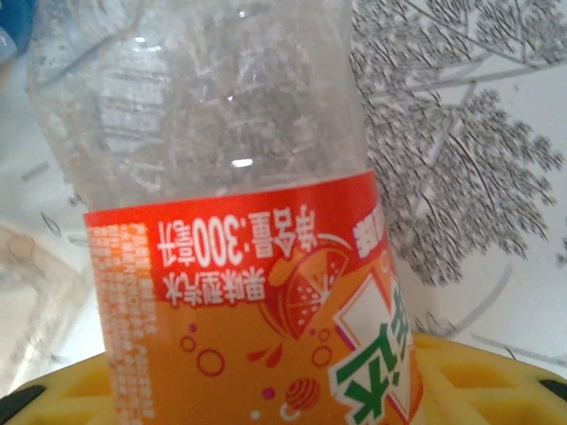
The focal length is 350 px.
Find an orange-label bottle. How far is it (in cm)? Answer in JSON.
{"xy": [252, 309], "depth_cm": 4.3}
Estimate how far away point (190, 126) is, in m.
0.100
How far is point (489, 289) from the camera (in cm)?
9.8
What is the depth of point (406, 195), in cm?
10.0
